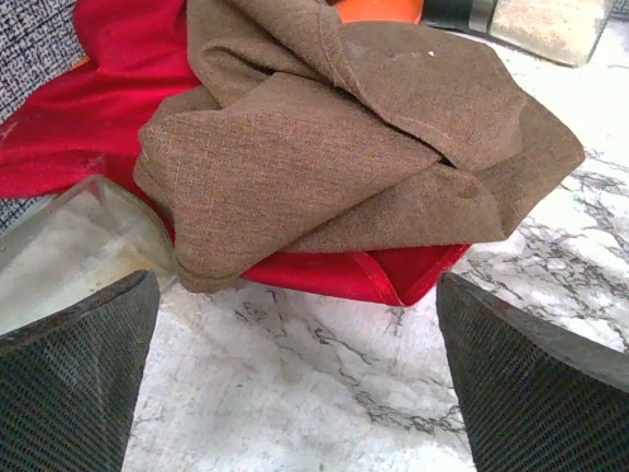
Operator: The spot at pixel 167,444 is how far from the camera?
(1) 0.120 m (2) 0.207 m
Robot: 2
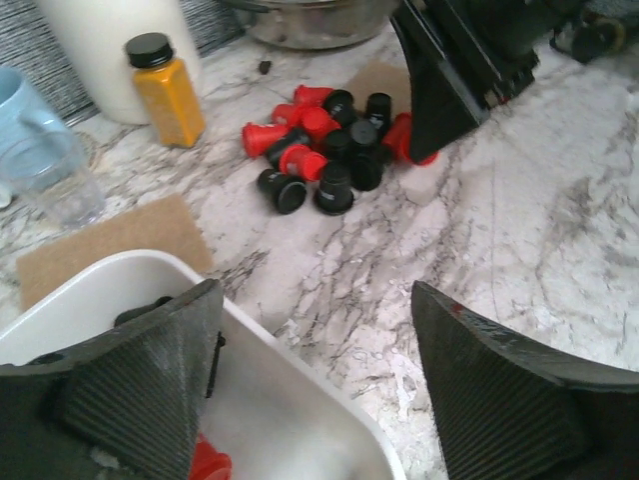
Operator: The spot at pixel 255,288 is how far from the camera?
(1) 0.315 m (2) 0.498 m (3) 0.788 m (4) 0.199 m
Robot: 1
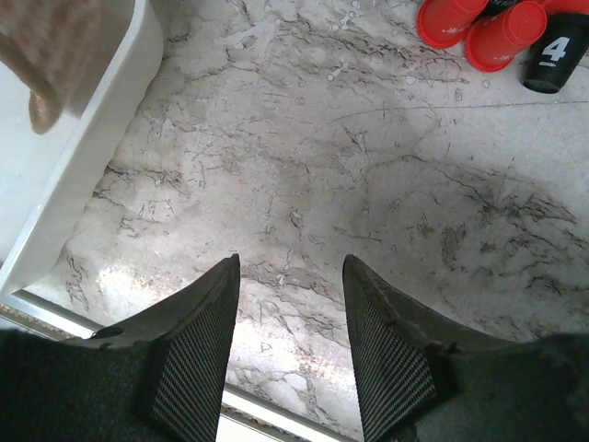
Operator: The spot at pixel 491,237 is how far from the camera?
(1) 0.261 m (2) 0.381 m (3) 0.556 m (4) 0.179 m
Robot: 1
